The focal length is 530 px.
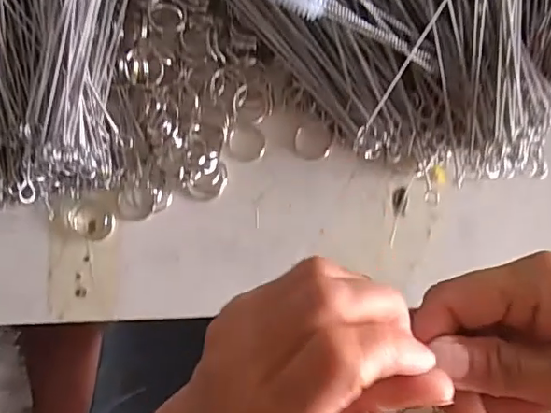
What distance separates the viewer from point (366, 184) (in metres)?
0.346

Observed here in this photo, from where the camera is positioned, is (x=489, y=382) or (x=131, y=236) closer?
(x=489, y=382)

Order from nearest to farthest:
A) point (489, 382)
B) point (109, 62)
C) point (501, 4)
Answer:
point (489, 382) → point (501, 4) → point (109, 62)

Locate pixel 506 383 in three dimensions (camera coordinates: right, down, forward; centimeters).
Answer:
(8.2, 6.3, 19.7)

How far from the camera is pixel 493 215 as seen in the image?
0.348 m

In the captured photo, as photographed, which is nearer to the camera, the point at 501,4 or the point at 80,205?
the point at 501,4

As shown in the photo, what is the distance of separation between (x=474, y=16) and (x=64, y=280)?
0.938 ft

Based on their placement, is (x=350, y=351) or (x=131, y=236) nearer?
(x=350, y=351)

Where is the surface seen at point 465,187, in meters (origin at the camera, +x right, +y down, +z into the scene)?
(0.121, -0.012, 0.347)

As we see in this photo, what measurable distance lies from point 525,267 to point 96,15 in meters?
0.265

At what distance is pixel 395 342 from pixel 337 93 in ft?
0.596

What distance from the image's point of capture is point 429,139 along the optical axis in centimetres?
31.9

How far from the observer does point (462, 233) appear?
0.346m

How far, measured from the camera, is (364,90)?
0.315 m

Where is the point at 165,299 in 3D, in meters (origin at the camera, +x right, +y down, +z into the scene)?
(-0.069, 0.058, 0.336)

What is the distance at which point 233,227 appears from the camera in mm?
341

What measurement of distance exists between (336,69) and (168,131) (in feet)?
0.355

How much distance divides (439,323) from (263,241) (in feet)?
0.495

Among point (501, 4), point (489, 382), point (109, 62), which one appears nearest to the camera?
point (489, 382)

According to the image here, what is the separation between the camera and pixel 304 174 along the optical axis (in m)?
0.346

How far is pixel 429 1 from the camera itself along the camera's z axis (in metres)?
0.295

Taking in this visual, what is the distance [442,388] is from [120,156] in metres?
0.229

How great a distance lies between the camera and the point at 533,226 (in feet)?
1.146
